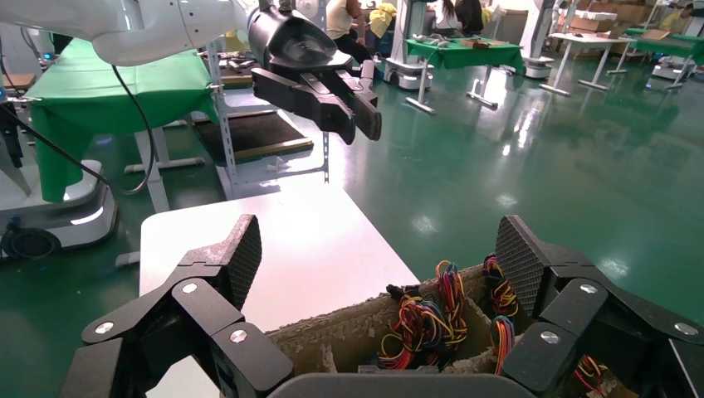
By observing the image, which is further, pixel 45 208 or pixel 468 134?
pixel 468 134

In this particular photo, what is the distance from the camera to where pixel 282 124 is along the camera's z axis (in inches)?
80.04

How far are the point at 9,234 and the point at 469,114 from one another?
3306 millimetres

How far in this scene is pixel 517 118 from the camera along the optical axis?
3.338 m

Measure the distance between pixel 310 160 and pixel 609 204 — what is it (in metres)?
1.811

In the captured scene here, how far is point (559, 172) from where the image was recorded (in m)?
2.507

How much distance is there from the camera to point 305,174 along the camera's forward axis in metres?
1.855

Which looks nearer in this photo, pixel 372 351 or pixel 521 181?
pixel 372 351

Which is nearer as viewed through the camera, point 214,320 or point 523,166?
point 214,320

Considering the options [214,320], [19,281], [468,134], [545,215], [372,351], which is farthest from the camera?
[468,134]

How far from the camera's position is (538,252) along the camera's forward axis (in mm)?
115

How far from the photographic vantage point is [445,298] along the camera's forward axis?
428 mm

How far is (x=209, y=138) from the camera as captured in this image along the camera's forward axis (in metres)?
1.711

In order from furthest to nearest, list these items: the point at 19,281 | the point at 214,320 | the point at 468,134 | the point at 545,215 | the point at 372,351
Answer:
1. the point at 468,134
2. the point at 545,215
3. the point at 19,281
4. the point at 372,351
5. the point at 214,320

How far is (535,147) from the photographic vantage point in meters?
2.844

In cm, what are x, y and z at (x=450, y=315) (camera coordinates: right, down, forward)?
(11.2, 13.2, 42.3)

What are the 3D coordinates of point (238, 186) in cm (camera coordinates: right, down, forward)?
(-54.0, -7.5, 169.0)

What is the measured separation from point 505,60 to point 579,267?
11.925ft

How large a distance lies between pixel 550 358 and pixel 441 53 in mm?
3267

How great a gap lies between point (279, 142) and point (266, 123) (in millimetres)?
281

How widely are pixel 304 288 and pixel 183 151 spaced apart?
7.062ft

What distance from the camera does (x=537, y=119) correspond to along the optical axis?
3.327 m

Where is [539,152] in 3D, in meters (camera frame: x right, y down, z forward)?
(1.411, -0.383, 2.750)
